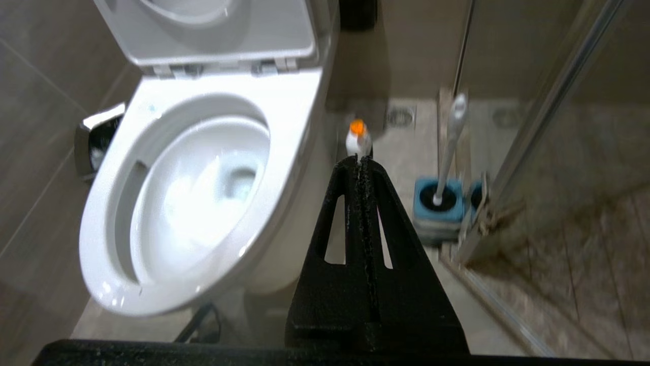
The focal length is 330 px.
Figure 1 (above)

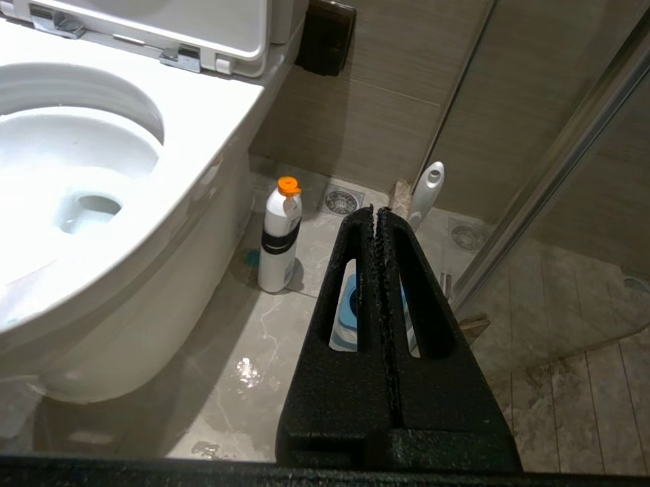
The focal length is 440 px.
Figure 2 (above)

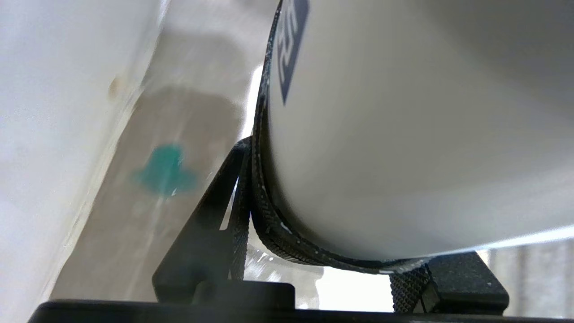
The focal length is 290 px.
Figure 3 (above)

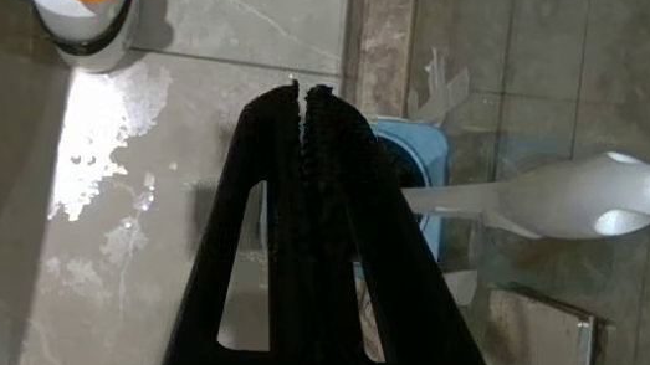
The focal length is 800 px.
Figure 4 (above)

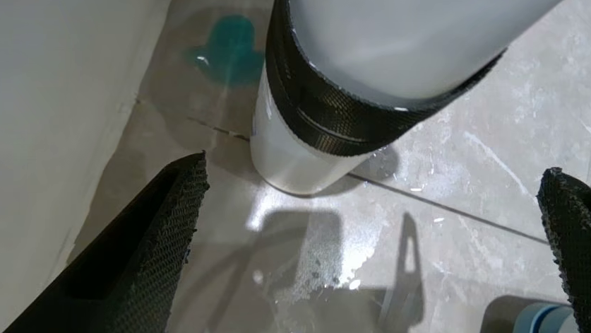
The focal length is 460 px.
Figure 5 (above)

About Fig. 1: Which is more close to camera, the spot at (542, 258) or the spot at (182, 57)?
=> The spot at (182, 57), I think.
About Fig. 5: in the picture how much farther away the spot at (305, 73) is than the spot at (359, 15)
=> The spot at (305, 73) is farther by 32 mm.
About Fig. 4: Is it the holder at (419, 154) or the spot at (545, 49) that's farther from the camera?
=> My answer is the spot at (545, 49).
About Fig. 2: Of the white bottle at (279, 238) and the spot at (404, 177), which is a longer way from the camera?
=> I'd go with the spot at (404, 177).
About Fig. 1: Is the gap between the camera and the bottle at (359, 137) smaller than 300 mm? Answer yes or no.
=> No
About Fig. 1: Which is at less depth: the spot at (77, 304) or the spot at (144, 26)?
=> That would be the spot at (144, 26).
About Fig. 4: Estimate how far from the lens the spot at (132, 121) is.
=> 646 mm from the camera.
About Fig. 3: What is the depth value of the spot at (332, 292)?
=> Roughly 272 mm.
